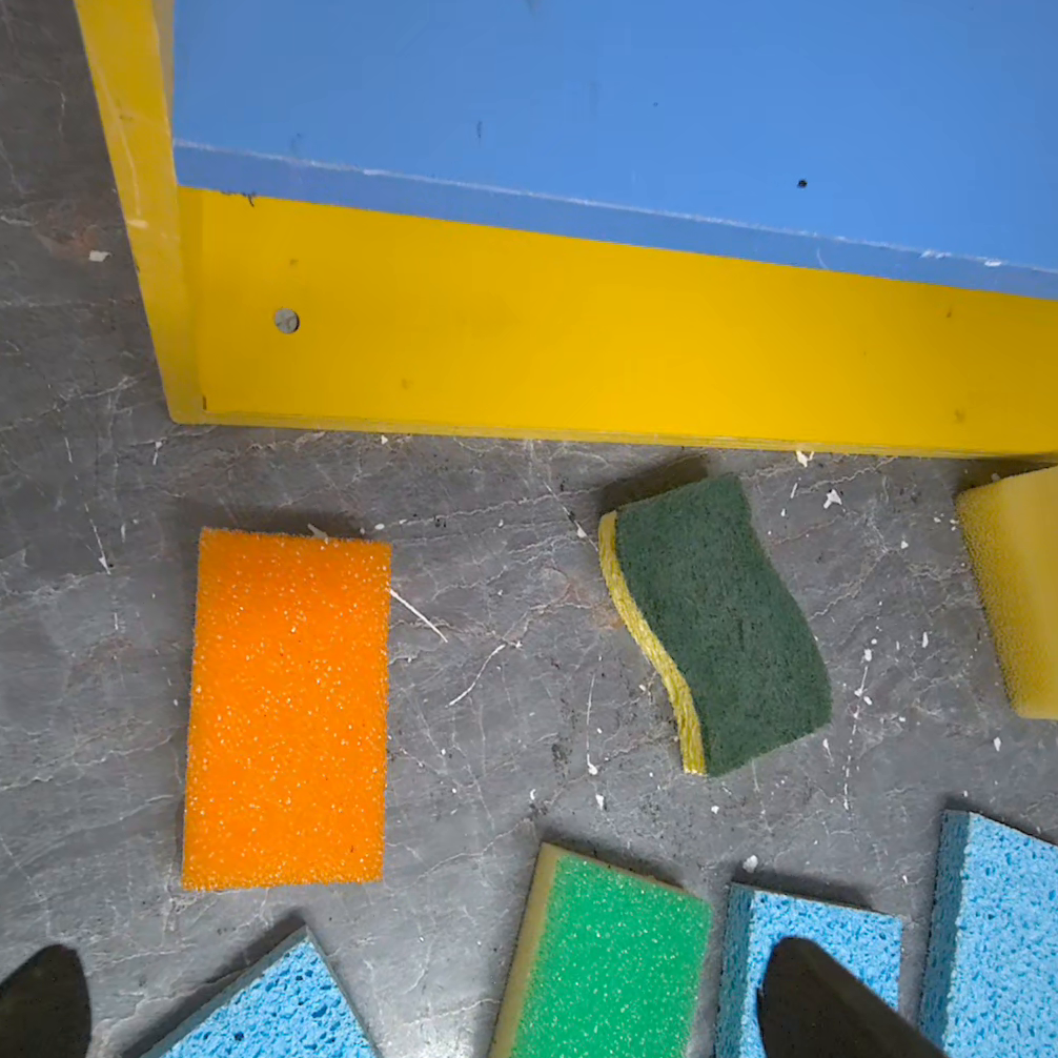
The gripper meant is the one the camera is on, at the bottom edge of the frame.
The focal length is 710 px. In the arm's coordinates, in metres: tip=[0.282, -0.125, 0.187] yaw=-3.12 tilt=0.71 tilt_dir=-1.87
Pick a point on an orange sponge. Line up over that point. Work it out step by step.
Orange sponge: at (289, 709)
Where the gripper would land: (308, 841)
Offset right in the image ≈ -0.008 m
Offset up in the image ≈ 0.042 m
Image right, in the arm's axes = (cos(yaw), sin(yaw)) = (cos(-3.12), sin(-3.12)) = (-1.000, -0.022)
Image up, in the arm's axes = (-sin(yaw), cos(yaw)) = (0.022, -1.000)
Move = offset right × image right + offset up × image up = -0.008 × (-1.000, -0.022) + 0.042 × (0.022, -1.000) = (0.009, -0.042) m
Target = tip + move = (0.282, -0.125) + (0.009, -0.042) = (0.291, -0.167) m
Length of the move = √(0.009² + (-0.042)²) = 0.043 m
Lined up before moving (within 0.02 m)? 0.043 ≥ 0.02, so no
